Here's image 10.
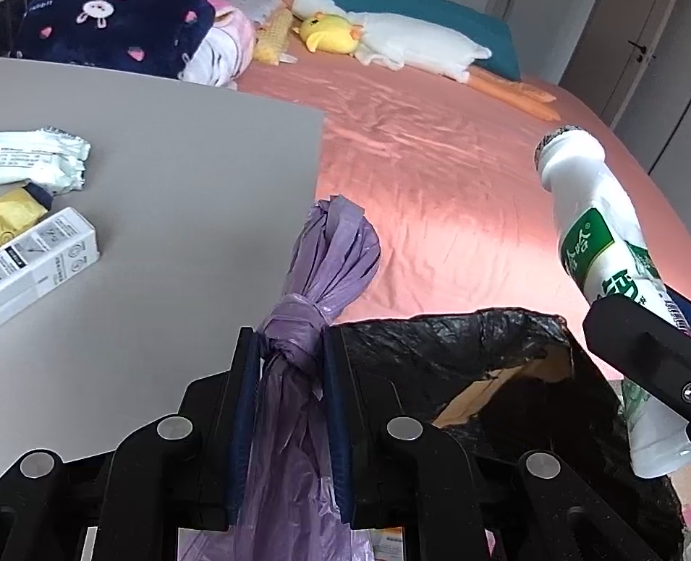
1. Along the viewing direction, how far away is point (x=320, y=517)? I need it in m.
0.089
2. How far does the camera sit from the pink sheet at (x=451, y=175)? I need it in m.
1.009
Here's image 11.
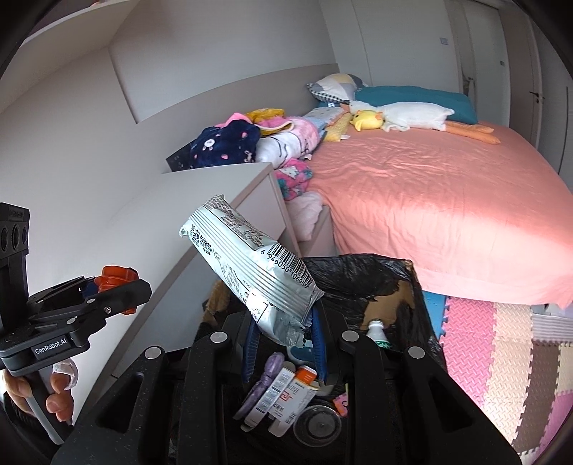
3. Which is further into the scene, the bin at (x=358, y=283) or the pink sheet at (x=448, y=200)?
pink sheet
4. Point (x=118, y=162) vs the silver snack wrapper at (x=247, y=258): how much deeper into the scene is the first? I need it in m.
0.426
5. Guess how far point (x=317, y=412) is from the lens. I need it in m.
0.307
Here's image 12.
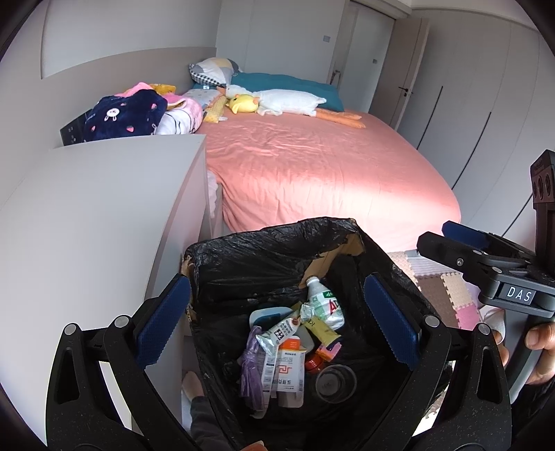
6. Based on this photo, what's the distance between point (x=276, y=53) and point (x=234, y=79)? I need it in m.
1.116
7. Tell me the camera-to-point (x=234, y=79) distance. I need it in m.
1.528
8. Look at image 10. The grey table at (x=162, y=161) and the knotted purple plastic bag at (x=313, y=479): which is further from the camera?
grey table
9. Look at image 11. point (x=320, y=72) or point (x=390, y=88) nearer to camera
point (x=390, y=88)
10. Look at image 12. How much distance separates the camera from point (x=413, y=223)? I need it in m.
1.000
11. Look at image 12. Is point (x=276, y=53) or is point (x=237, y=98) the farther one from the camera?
point (x=276, y=53)
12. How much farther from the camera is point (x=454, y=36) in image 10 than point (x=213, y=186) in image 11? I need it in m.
0.987
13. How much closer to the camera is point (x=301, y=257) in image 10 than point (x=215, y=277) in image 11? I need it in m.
0.223
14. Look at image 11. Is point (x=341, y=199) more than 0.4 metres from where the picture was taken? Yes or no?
Yes.
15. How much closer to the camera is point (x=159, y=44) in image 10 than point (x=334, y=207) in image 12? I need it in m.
0.427
